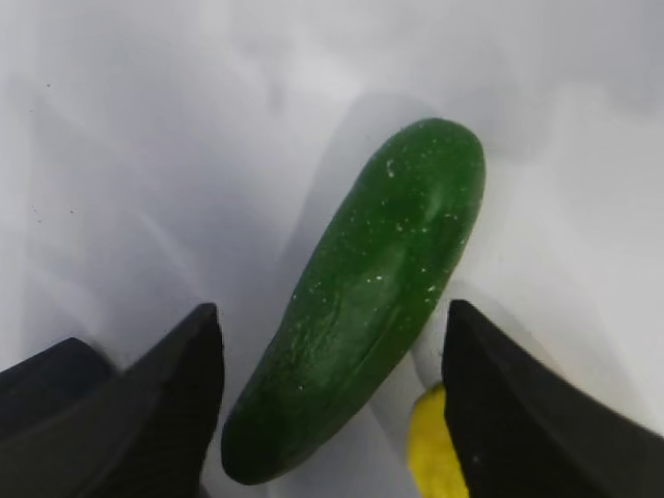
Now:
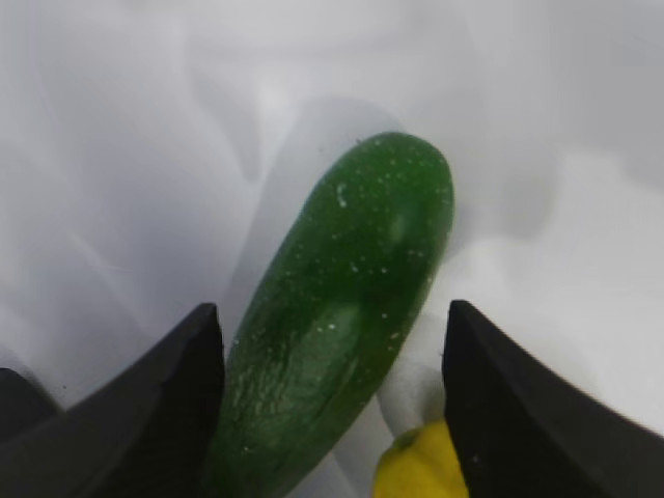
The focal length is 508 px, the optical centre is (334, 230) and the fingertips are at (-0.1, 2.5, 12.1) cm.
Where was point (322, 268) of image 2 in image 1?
[372, 228]
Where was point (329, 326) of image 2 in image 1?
[377, 277]
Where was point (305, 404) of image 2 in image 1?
[353, 346]
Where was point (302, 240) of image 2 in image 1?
[355, 206]
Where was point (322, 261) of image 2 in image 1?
[372, 223]
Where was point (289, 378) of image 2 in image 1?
[341, 323]
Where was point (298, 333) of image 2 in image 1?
[349, 284]
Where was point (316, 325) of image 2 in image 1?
[366, 276]
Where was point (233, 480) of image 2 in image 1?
[289, 415]
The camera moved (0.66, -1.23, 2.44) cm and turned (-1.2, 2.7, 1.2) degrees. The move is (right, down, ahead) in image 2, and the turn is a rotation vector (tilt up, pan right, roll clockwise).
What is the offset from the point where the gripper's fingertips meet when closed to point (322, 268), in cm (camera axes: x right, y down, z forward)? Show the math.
Same point in image 1: (372, 228)
Lens distortion: small
Corrected for the turn = (372, 228) rotated by (1.2, -2.7, -1.2) degrees = (348, 217)
Shift in y = 217 - 268 = -51 px
Pixels from centre = 217 - 230 = -13 px
Depth = (focal length · move down - pixels from centre · move ahead) / shift = (508 · (-1.23) - (-13) · 2.44) / (-51) = (-624.84 - (-31.72)) / (-51) = -593.12 / (-51) = 11.6 cm
Right of the camera = (x - centre x) · depth / focal length = (322 - 334) · 11.6 / 508 = -0.3 cm
Down from the camera = (y - centre y) · depth / focal length = (268 - 230) · 11.6 / 508 = 0.9 cm
Offset = (right, down, depth) - fingertips = (-0.3, 0.9, 11.6) - (-0.1, 2.5, 12.1) = (-0.2, -1.6, -0.5) cm
Between the fingers? maybe
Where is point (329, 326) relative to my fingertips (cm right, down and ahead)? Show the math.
Same point in image 1: (377, 277)
Lens distortion: small
Corrected for the turn = (377, 277) rotated by (1.2, -2.7, -1.2) degrees = (354, 266)
Shift in y = 266 - 326 = -60 px
Pixels from centre = 266 - 230 = 36 px
Depth = (focal length · move down - pixels from centre · move ahead) / shift = (508 · (-1.23) - 36 · 2.44) / (-60) = (-624.84 - 87.84) / (-60) = -712.68 / (-60) = 11.9 cm
Right of the camera = (x - centre x) · depth / focal length = (329 - 334) · 11.9 / 508 = -0.1 cm
Down from the camera = (y - centre y) · depth / focal length = (326 - 230) · 11.9 / 508 = 2.2 cm
Offset = (right, down, depth) - fingertips = (-0.1, 2.2, 11.9) - (-0.1, 2.5, 12.1) = (0.0, -0.3, -0.2) cm
Between the fingers? yes
